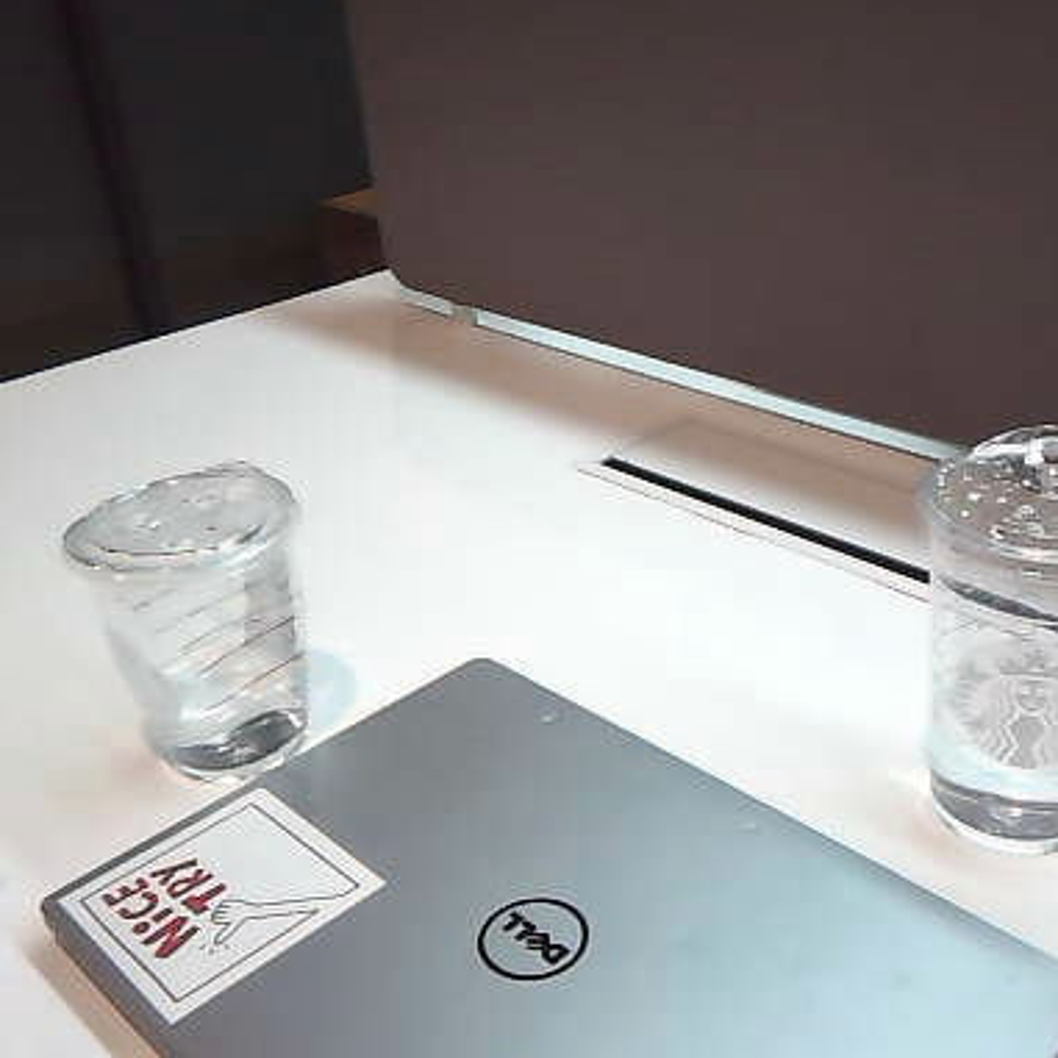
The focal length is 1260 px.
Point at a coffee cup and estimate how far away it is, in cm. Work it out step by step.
Pixel: (198, 620)
Edge pixels: (120, 665), (296, 583)
Span in pixels = √((296 - 120)² + (665 - 583)²) = 194 px
True span ≈ 8.3 cm
Depth = focal length × true span / span in pixels = 1260 × 8.3 / 194 = 53.9 cm
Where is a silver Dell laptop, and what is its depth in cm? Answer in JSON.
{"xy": [609, 970], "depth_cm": 44.1}
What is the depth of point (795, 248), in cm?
82.6
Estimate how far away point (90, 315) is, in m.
2.772
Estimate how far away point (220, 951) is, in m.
0.463
